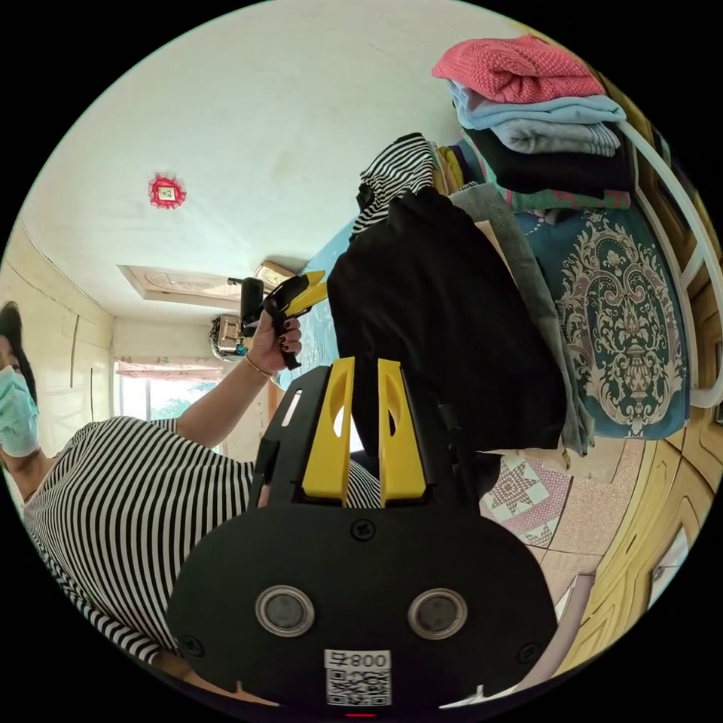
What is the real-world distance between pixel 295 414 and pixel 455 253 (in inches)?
8.85

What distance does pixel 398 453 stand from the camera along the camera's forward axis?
7.1 cm

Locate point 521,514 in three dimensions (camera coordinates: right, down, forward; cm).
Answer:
(68.3, 63.5, 62.2)

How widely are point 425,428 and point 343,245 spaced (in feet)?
4.265

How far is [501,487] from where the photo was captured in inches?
28.53

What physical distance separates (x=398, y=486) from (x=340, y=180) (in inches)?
46.68

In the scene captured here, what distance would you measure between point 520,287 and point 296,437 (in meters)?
0.297

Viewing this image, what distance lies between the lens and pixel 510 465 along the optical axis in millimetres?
712

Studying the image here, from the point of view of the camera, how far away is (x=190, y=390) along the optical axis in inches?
122.26

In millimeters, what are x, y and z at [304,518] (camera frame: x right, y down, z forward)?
(-16, 40, 46)

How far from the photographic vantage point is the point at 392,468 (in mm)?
66

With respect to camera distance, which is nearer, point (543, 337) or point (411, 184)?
point (543, 337)

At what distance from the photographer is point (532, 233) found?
0.355 metres

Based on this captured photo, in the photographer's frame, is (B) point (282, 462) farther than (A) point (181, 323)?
No

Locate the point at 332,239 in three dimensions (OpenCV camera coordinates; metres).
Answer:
(-0.211, -0.861, 1.267)

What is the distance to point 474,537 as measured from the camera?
1.60 inches

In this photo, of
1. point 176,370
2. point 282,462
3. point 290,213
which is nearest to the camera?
point 282,462

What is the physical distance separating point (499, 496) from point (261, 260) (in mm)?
2183

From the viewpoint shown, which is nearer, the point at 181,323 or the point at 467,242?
the point at 467,242

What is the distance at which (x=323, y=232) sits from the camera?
3.945 ft

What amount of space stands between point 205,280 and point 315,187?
5.776ft

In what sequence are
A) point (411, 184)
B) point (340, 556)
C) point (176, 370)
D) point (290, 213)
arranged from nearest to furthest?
point (340, 556)
point (411, 184)
point (290, 213)
point (176, 370)

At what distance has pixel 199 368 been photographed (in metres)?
3.176
